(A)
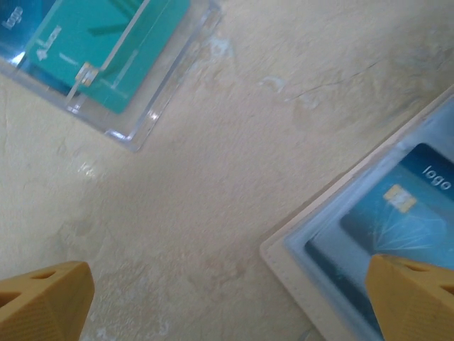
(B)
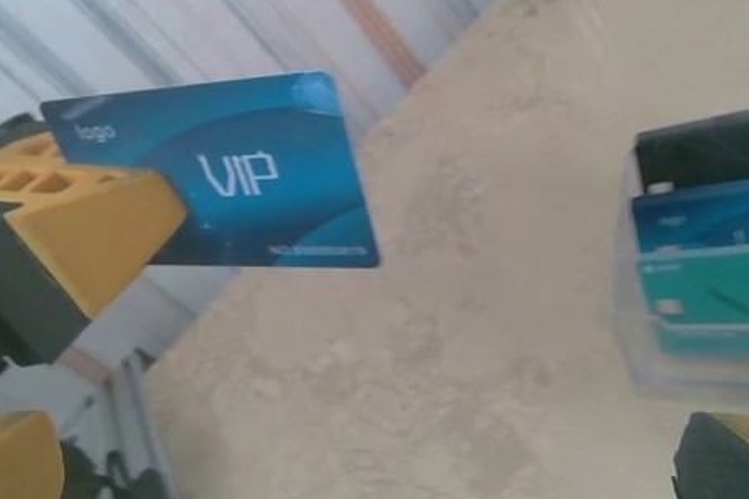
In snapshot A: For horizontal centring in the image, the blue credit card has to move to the left.
